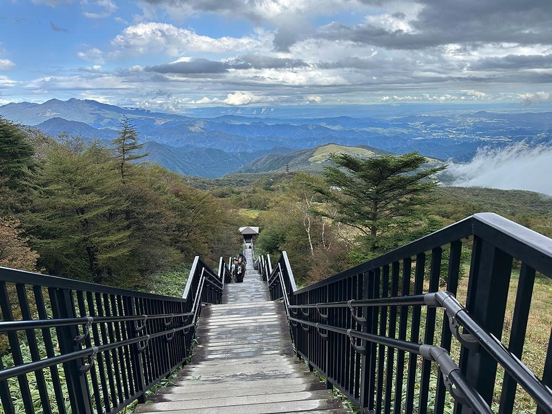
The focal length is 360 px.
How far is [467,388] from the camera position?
1.18 metres

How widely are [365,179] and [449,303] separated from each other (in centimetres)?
1696

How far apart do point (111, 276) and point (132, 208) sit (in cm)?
346

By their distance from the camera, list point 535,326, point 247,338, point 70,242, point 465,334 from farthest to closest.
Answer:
point 70,242 > point 535,326 > point 247,338 > point 465,334

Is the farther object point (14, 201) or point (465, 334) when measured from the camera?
point (14, 201)

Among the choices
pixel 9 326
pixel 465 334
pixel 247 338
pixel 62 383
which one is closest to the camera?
pixel 465 334

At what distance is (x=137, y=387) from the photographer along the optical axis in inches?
136

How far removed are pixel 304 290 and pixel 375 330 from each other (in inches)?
99.8

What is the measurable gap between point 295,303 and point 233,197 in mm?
69060

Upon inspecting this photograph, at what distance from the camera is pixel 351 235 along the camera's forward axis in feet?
94.4

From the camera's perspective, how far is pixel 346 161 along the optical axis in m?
18.3

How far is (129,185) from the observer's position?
1862cm

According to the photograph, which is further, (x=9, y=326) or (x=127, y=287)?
(x=127, y=287)

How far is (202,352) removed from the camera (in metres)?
6.39

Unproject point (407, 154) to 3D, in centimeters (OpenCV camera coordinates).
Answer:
(616, -248, 1688)

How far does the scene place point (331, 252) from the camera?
21.3 meters

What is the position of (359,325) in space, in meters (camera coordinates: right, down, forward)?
(0.66, 0.93, 2.82)

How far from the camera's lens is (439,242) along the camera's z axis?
4.94ft

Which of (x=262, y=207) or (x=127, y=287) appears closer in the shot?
(x=127, y=287)

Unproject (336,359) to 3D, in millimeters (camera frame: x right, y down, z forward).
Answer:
(591, 1492, 3512)

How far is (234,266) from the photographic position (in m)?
18.7

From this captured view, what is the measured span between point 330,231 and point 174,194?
12.4 meters
